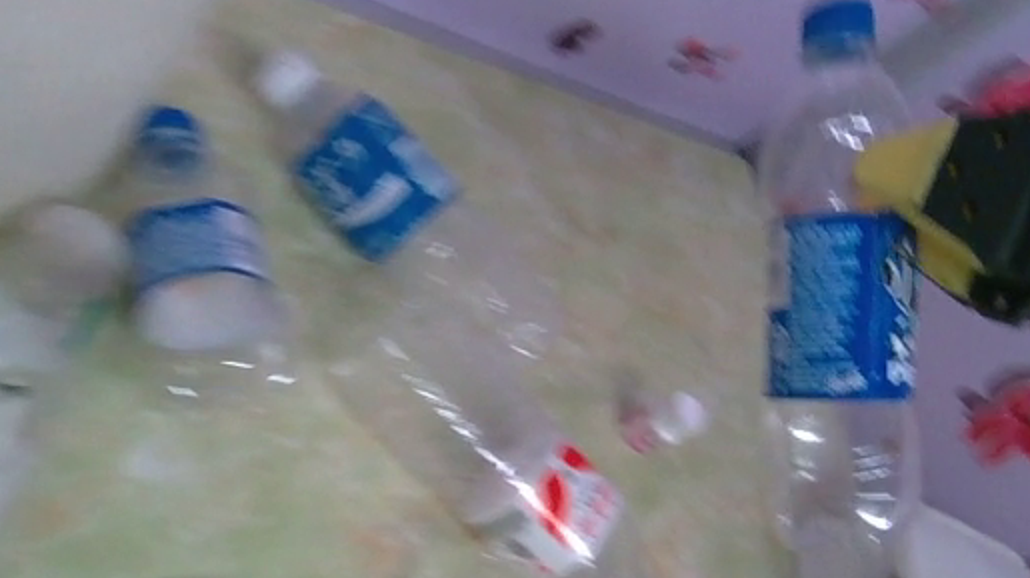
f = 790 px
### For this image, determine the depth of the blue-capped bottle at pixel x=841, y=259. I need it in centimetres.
About 31.6 cm

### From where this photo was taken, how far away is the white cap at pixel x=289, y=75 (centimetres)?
About 41.6 cm

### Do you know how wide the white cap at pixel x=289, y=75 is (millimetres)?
About 33 mm

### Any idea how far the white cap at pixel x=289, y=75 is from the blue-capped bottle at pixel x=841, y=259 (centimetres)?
About 29.2 cm

